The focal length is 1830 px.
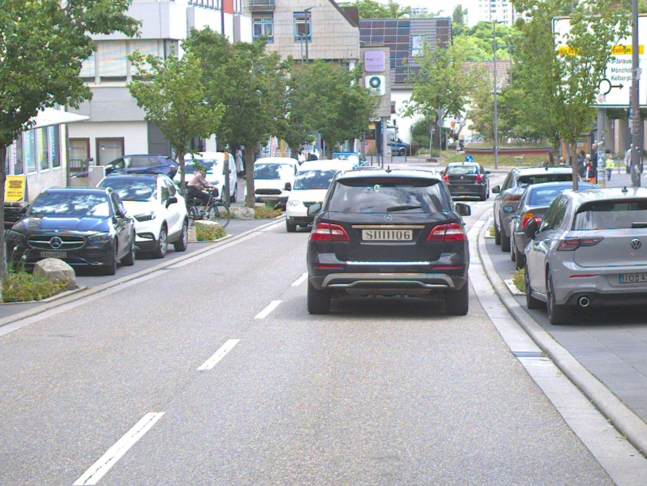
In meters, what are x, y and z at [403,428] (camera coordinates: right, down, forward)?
(0.52, 1.19, 11.78)

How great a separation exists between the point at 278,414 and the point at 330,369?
3093 mm

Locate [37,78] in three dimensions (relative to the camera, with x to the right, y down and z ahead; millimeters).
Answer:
(-3991, -2283, 25639)

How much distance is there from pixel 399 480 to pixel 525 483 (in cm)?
66

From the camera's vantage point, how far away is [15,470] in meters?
9.96

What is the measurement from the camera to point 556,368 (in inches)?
620

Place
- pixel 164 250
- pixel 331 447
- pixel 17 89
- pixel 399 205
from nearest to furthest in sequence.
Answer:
pixel 331 447 < pixel 399 205 < pixel 17 89 < pixel 164 250

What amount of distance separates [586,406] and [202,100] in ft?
102

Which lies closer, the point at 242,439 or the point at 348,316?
the point at 242,439

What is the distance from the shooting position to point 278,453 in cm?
1052

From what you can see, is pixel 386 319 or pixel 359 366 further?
pixel 386 319

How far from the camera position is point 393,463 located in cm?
1012

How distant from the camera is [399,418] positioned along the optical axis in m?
12.1

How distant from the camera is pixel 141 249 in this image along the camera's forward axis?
3244cm

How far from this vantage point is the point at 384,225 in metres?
20.6

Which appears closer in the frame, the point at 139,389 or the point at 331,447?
the point at 331,447

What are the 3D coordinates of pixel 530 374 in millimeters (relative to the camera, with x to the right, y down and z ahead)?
(1726, 1085, 15178)

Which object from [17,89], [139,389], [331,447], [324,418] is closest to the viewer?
[331,447]

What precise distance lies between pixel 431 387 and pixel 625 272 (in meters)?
5.55

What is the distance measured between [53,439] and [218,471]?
1.83 m

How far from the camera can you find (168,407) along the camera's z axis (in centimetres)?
1280

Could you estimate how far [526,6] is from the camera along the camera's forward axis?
2551cm

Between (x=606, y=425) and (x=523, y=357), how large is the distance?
4686 millimetres
